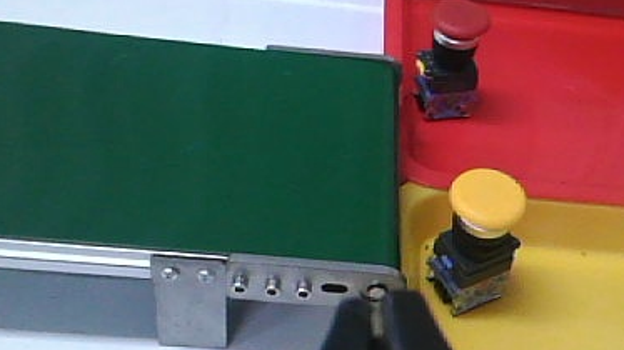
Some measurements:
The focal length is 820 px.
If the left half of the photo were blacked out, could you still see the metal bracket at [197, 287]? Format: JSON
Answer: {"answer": "no"}
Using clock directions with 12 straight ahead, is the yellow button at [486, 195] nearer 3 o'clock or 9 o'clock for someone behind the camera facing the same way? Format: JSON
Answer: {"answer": "3 o'clock"}
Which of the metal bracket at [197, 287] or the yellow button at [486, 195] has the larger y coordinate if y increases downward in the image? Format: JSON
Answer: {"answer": "the metal bracket"}
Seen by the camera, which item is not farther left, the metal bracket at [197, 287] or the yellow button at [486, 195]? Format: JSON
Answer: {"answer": "the yellow button"}
